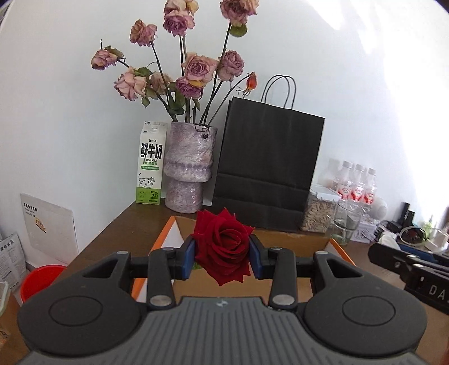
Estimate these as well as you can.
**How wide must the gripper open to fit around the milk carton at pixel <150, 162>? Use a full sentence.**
The milk carton at pixel <150, 162> is roughly 2.8 inches across.

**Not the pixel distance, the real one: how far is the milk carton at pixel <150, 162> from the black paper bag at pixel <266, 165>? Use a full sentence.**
From the milk carton at pixel <150, 162> to the black paper bag at pixel <266, 165> it is 12.2 inches.

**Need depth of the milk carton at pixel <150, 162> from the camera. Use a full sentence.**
Seen from the camera, the milk carton at pixel <150, 162> lies at a depth of 21.6 inches.

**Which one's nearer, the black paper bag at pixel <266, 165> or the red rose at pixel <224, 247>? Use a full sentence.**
Weighing the black paper bag at pixel <266, 165> against the red rose at pixel <224, 247> for camera distance, the nearer is the red rose.

